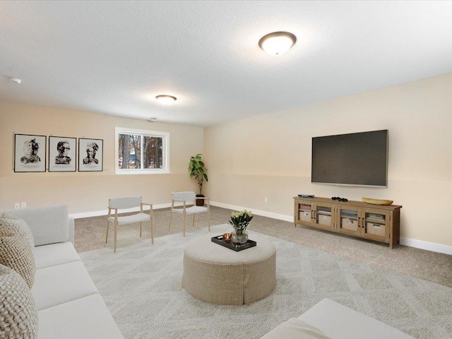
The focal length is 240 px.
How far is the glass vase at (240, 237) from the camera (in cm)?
246.1
